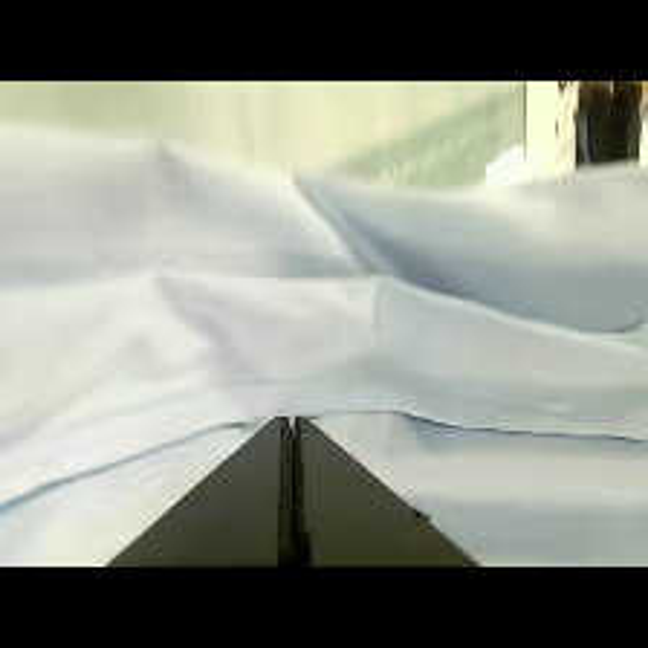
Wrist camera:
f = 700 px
[request] Can you tell me which is farther away, the surface at (102,267) or the surface at (536,105)?
[reply] The surface at (536,105).
[request] distance from camera to the surface at (423,117)? Round it.
[reply] 41 cm.
[request] Quick one: the surface at (556,146) nearer the lens than the surface at (65,163)?
[reply] No.
[request] Now find how far the surface at (65,163) is from the surface at (102,267). Round it.
[reply] 4 cm.
[request] i need the depth for the surface at (614,151)
Round it.
[reply] 85 cm.
[request] Let me check the distance from the surface at (120,334) to the surface at (556,146). Round it.
[reply] 65 cm.
